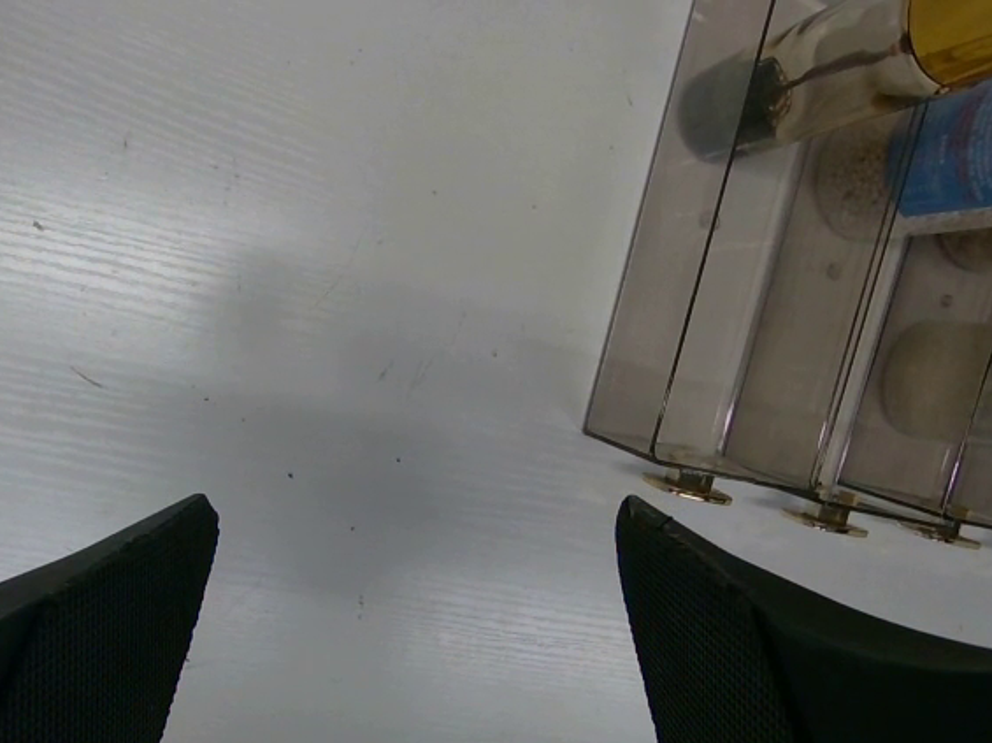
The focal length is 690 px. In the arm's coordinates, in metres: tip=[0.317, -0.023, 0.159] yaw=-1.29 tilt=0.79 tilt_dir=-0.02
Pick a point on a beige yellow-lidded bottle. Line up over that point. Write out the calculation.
Beige yellow-lidded bottle: at (862, 60)
Where the gripper would land: (324, 421)
Error right in the picture ≈ 0.167 m
Error up in the picture ≈ 0.129 m
Picture right, in the arm's axes = (cos(yaw), sin(yaw)) = (cos(-1.29), sin(-1.29)) = (0.277, -0.961)
Picture up, in the arm's axes = (-sin(yaw), cos(yaw)) = (0.961, 0.277)
Move = error right × picture right + error up × picture up = 0.167 × (0.277, -0.961) + 0.129 × (0.961, 0.277) = (0.170, -0.125) m
Goal = tip + move = (0.317, -0.023) + (0.170, -0.125) = (0.487, -0.148) m
Distance to move = √(0.170² + (-0.125)²) = 0.211 m
Lined up before the move (within 0.02 m)? 0.211 ≥ 0.02, so no
